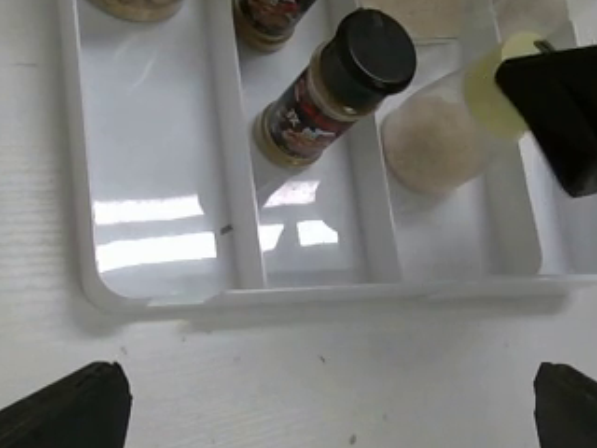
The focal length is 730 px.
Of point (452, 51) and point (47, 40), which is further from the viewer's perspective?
point (452, 51)

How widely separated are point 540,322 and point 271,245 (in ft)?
0.638

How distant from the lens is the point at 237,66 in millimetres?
400

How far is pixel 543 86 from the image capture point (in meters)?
0.315

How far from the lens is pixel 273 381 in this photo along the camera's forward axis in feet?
1.237

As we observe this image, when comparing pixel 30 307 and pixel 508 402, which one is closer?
pixel 30 307

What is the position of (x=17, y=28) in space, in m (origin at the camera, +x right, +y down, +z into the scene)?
(-0.136, -0.094, 0.378)

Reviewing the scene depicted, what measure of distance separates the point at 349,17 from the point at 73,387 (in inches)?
9.69

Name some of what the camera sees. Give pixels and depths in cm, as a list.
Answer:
- tray (157,260): 36.9 cm

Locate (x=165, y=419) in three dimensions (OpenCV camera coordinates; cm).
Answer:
(-6.4, 9.4, 34.8)

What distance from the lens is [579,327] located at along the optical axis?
1.585 feet

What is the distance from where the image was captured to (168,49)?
408 mm

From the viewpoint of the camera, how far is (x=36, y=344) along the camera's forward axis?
335 millimetres

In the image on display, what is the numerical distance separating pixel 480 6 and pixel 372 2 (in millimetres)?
65

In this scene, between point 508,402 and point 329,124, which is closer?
point 329,124

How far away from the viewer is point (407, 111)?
16.79 inches

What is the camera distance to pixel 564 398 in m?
0.123

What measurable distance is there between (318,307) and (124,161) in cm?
12.6
